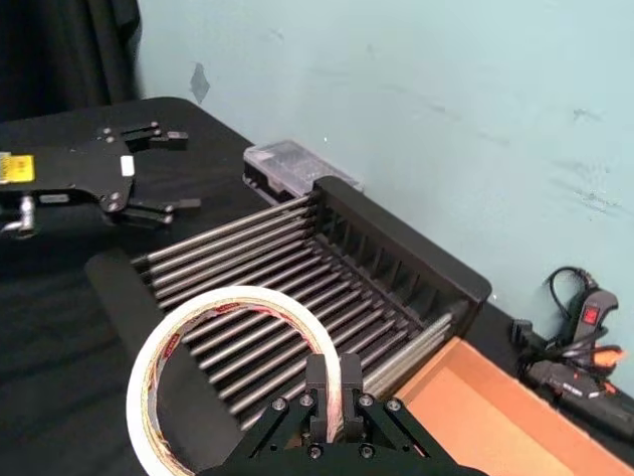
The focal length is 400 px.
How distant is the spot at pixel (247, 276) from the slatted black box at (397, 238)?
Approximately 162 mm.
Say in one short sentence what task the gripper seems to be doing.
The gripper seems to be picking up or moving a roll of tape.
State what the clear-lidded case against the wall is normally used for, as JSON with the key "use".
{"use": "storing and organising small items"}
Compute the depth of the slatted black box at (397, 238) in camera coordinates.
Approximately 375 mm.
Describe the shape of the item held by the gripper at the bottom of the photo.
It is a round ring with a large open hole in the middle.
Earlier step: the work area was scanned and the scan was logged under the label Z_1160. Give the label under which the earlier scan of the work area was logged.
The scan was logged under the label Z_1160.
